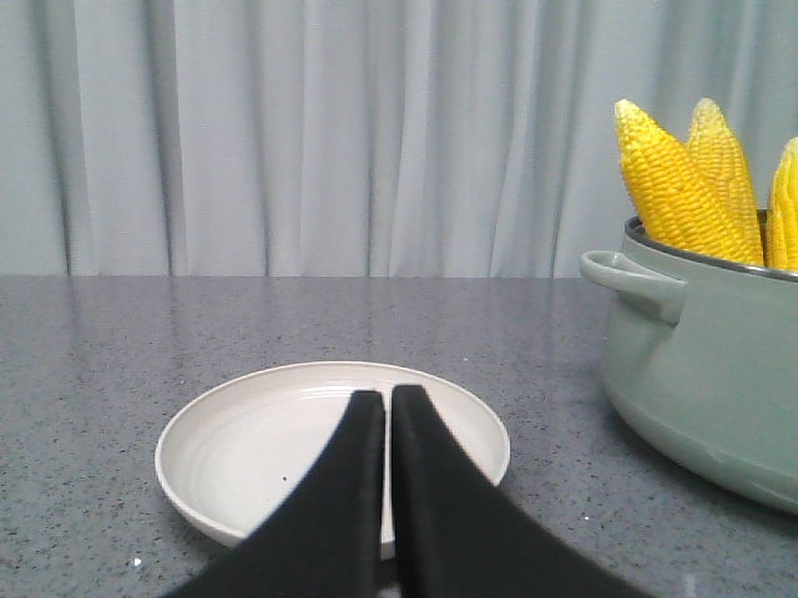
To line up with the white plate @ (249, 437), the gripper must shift left.
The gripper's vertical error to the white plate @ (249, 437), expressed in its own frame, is 6.4in down.
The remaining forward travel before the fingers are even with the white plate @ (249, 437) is 8.4in.
